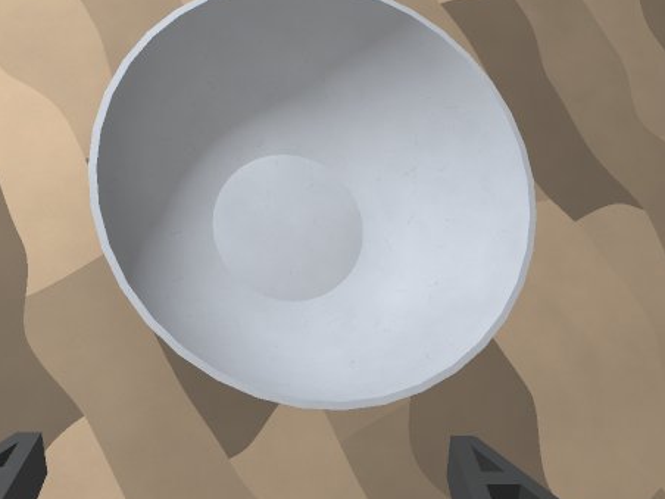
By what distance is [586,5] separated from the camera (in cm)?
46.1

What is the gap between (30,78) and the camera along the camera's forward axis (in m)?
0.354

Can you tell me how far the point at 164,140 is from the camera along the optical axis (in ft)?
1.105

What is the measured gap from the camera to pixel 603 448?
382mm

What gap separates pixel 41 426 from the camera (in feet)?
1.032

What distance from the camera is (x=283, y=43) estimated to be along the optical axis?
35.1cm

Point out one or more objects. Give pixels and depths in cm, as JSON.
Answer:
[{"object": "bowl", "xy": [312, 193], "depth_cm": 37.3}]

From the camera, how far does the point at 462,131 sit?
35.5 centimetres

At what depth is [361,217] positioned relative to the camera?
377 mm

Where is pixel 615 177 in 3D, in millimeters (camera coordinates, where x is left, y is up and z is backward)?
(-158, 41, -430)

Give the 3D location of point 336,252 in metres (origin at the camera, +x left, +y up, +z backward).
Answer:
(-0.002, -0.001, -0.368)
